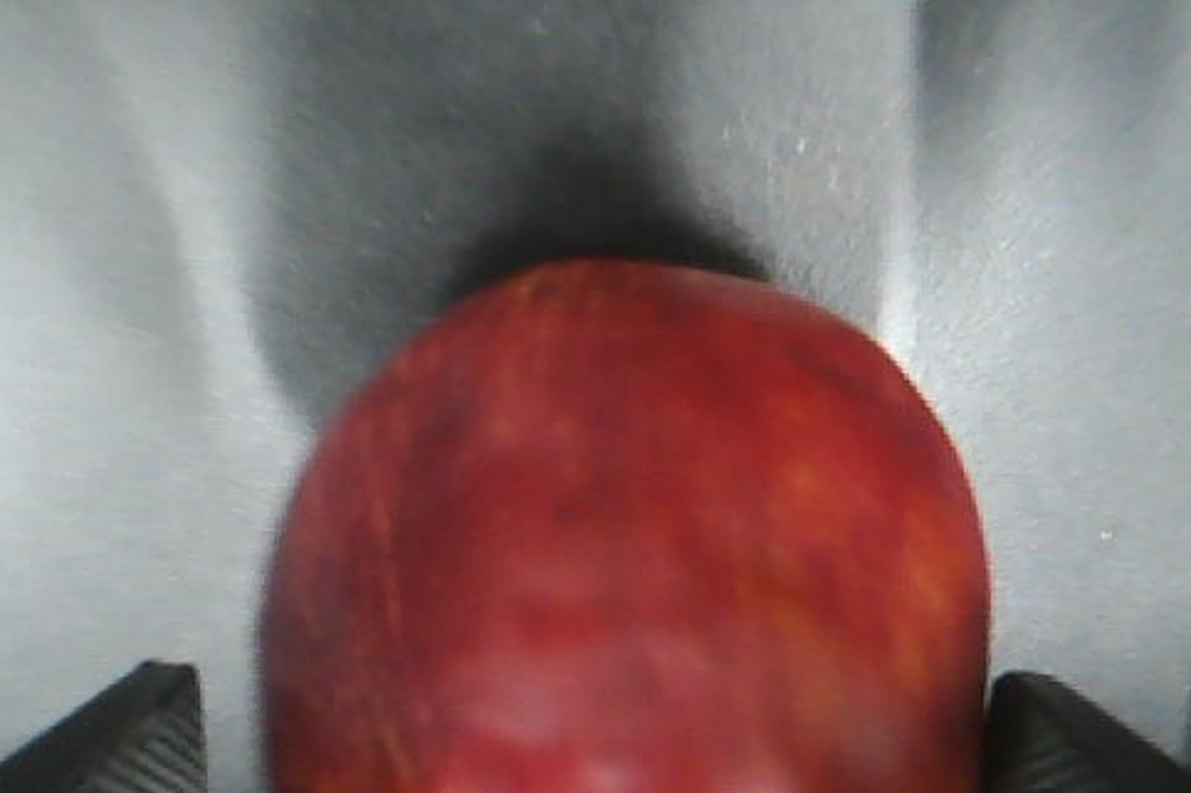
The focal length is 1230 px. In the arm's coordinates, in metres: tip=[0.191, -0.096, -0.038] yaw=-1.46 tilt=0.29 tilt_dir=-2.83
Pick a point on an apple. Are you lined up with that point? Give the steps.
Apple: pixel (628, 604)
Where the gripper would land: (610, 759)
Offset right in the picture ≈ -0.001 m
Offset up in the picture ≈ 0.029 m
Picture right, in the arm's axes = (cos(yaw), sin(yaw)) = (cos(-1.46), sin(-1.46)) = (0.111, -0.994)
Picture up, in the arm's axes = (-sin(yaw), cos(yaw)) = (0.994, 0.111)
Move = offset right × picture right + offset up × picture up = -0.001 × (0.111, -0.994) + 0.029 × (0.994, 0.111) = (0.029, 0.004) m
New position = tip + move = (0.191, -0.096) + (0.029, 0.004) = (0.220, -0.092) m
Length of the move = √(0.029² + 0.004²) = 0.029 m
Lined up (within 0.02 m)? 0.029 ≥ 0.02, so no
